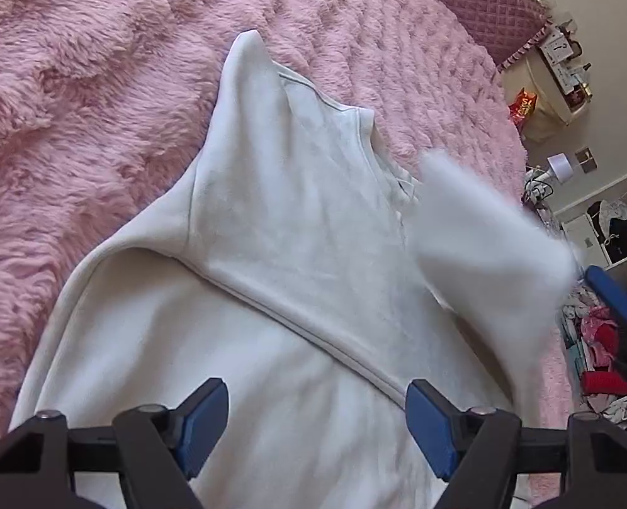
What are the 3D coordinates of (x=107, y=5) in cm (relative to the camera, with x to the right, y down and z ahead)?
(-13.2, -16.2, 25.1)

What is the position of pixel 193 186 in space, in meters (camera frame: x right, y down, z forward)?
(-0.064, -0.036, 0.243)

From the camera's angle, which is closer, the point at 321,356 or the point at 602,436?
the point at 602,436

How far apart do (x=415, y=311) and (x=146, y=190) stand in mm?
239

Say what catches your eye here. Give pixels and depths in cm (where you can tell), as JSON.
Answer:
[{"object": "white long-sleeved shirt", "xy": [295, 267], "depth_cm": 27.6}, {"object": "sleeve", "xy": [487, 254]}]

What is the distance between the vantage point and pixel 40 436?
7.9cm

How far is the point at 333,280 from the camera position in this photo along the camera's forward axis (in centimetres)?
30.2

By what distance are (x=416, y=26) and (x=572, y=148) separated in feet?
4.839

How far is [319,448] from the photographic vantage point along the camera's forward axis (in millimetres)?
224

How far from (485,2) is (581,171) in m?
1.259

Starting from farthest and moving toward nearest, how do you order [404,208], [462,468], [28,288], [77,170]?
[404,208] → [77,170] → [28,288] → [462,468]

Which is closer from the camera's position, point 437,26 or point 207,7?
point 207,7

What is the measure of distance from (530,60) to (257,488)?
82.90 inches

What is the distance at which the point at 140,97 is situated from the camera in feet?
0.822

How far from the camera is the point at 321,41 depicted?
55.5 centimetres

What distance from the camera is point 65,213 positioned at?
18.4cm

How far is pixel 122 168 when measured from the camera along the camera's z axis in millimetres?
223

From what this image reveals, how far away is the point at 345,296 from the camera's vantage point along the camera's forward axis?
0.304 meters
